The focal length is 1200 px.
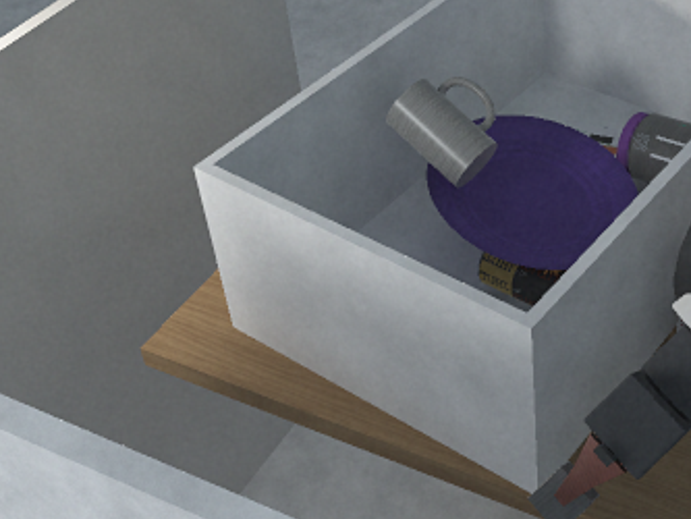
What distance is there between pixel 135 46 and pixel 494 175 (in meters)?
0.56

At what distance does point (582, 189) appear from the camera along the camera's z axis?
4.488ft

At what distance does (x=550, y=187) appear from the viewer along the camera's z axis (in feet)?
4.48

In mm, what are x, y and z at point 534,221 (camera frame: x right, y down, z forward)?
(209, -41, 1325)

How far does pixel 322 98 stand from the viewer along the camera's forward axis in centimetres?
128.7

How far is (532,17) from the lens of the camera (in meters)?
1.55

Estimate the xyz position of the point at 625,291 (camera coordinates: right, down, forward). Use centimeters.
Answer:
(26.1, 3.2, 110.9)

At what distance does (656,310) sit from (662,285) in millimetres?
28

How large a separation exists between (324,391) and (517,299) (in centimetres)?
23.1

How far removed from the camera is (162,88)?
1.72 m

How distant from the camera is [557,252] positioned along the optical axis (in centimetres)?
129.0

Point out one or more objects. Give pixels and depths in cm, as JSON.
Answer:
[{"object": "plate", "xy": [536, 194], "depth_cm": 135.5}, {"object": "cube", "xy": [553, 503], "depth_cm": 78.0}, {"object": "mug", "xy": [445, 129], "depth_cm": 129.3}]

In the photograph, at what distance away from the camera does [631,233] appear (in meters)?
1.07

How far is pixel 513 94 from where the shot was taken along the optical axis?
62.52 inches
